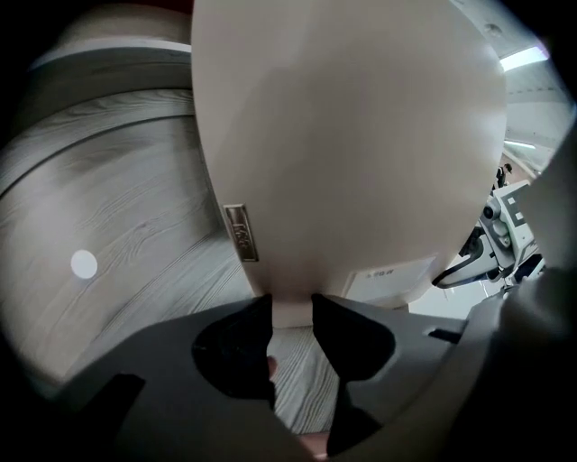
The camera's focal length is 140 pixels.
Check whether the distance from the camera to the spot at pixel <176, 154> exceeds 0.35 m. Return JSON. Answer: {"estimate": false}
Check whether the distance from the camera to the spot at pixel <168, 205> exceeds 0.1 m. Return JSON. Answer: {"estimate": true}
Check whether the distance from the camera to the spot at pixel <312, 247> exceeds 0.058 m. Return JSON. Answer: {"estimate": true}
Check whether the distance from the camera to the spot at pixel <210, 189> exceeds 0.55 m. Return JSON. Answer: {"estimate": false}
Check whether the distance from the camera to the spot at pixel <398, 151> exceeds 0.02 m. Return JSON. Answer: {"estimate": true}
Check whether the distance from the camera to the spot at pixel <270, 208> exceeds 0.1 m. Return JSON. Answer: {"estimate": false}
